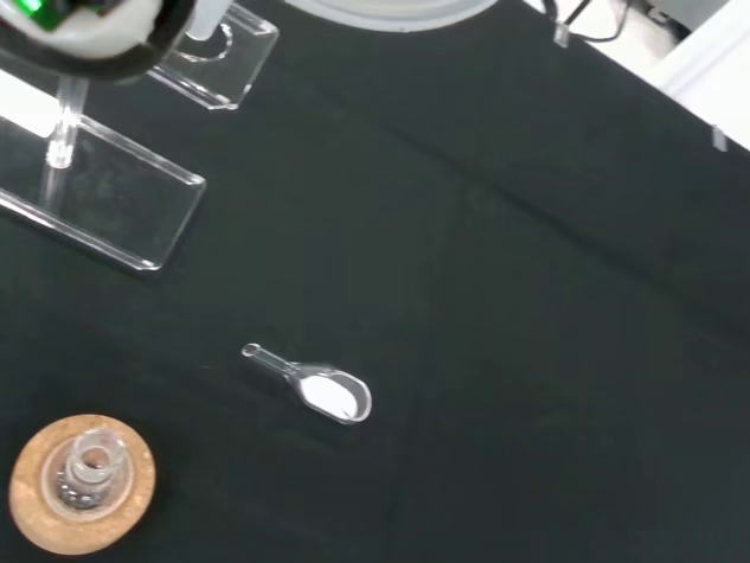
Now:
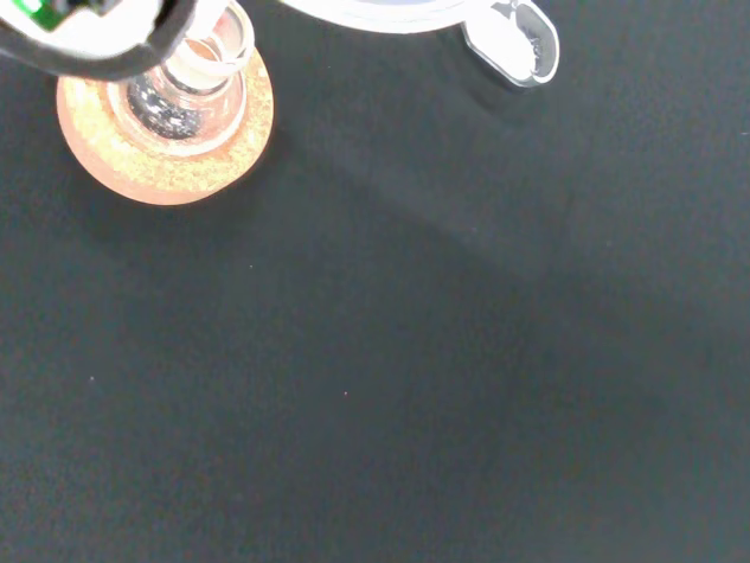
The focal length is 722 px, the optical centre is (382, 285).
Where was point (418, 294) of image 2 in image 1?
out of view
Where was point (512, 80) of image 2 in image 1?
[339, 420]
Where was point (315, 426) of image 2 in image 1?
out of view
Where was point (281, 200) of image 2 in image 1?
[167, 537]
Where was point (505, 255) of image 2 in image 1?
[348, 551]
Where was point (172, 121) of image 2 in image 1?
[84, 498]
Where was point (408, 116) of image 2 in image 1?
[262, 459]
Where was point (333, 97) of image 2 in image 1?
[205, 456]
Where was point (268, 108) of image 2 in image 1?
[150, 478]
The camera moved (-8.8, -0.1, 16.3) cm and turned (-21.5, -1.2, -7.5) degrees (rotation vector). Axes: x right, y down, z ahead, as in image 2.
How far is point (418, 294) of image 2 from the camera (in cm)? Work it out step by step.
Same point in image 1: out of view, so can't triangulate
Depth by eye: about 35.0 cm
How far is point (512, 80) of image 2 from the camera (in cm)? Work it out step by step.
Same point in image 1: (339, 420)
Lens distortion: small
Corrected for the turn = (339, 420) rotated by (21.5, 1.2, 7.5) degrees = (355, 141)
Shift in x = 355 - 512 = -157 px
Pixels from centre = 355 - 382 = -27 px
Depth = (focal length * move right - pixels from centre * move ahead) / shift = (722 * (-8.8) - (-27) * 16.3) / (-157) = (-6353.6 - (-440.1)) / (-157) = -5913.5 / (-157) = 37.7 cm
